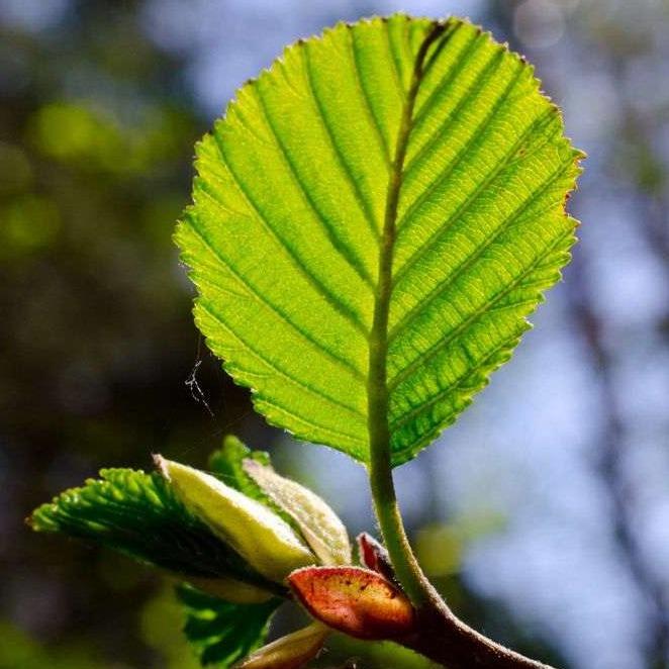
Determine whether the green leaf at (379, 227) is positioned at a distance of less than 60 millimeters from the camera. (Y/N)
N
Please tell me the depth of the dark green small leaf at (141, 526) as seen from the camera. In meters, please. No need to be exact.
0.14 meters from the camera.
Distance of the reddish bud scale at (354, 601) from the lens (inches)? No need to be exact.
Looks like 5 inches.
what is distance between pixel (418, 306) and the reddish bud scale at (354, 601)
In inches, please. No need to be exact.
I'd say 1 inch.
